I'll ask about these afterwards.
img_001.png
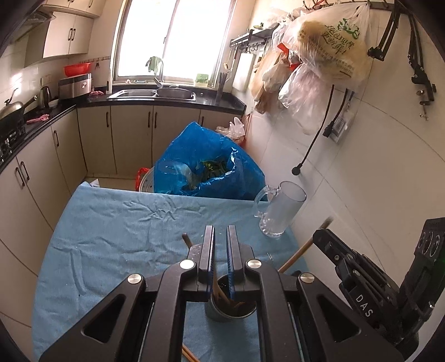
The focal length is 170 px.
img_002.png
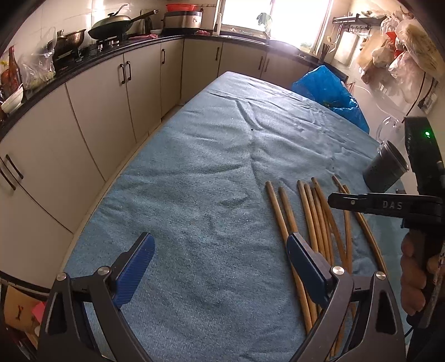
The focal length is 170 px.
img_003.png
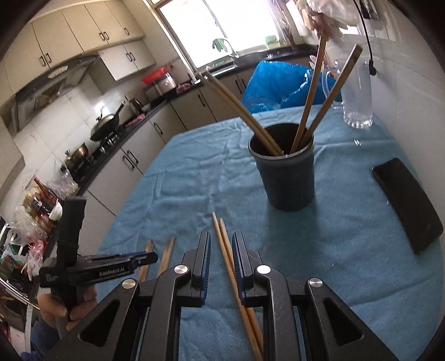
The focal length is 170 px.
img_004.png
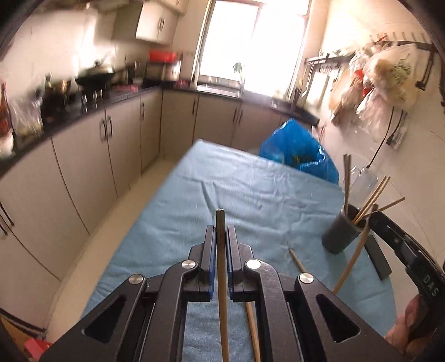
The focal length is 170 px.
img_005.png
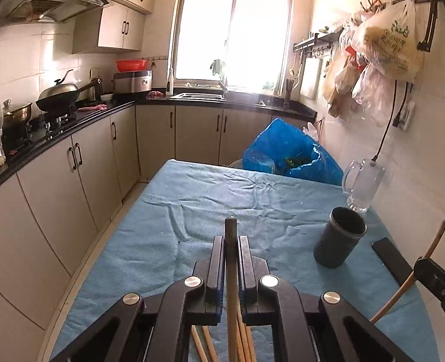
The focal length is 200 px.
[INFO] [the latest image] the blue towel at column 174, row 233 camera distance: 386 mm.
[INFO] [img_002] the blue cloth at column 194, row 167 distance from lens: 214 mm.
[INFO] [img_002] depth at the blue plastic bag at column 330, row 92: 628 mm.
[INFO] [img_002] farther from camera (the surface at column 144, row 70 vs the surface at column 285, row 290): The surface at column 144, row 70.
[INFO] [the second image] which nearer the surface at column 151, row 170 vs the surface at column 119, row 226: The surface at column 119, row 226.
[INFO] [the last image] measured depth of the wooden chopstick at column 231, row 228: 121 mm.
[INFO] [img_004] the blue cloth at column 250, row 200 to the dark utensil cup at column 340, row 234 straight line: 237 mm.
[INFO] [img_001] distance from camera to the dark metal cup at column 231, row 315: 211 mm.
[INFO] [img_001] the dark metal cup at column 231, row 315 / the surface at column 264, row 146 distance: 883 mm.
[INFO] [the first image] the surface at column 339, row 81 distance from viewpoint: 328 mm.
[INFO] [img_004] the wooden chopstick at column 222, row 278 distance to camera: 116 mm.
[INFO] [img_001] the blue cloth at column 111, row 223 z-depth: 374 mm.
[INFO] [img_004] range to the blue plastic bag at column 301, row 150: 841 mm.
